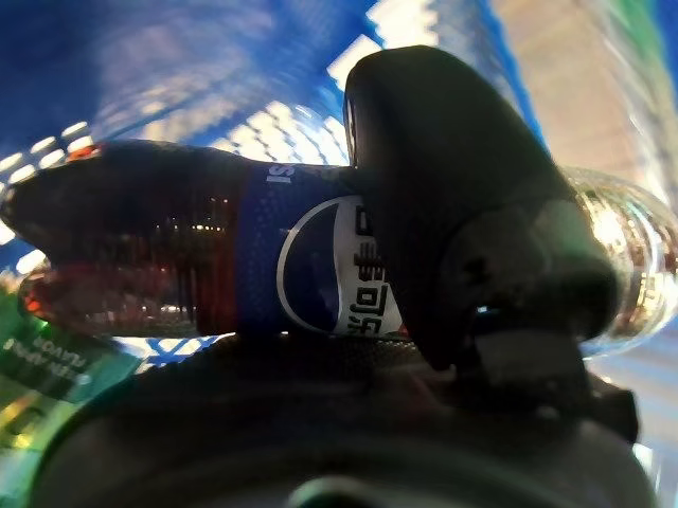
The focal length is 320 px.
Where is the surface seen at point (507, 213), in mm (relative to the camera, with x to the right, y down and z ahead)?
(26, -5, 48)

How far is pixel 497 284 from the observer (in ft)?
0.159

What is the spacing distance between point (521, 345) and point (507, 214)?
0.071 ft

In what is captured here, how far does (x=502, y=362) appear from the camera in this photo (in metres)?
0.052

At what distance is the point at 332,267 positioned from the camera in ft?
0.238

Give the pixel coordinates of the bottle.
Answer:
(160, 243)

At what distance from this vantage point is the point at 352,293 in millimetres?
73

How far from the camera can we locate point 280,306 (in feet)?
0.249

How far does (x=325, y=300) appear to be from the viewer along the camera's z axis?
2.92 inches

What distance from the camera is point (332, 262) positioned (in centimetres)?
7.2

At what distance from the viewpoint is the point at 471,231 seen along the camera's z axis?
4.9 cm

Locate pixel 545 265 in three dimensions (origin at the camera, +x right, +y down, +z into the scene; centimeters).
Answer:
(3.1, 0.2, 4.8)
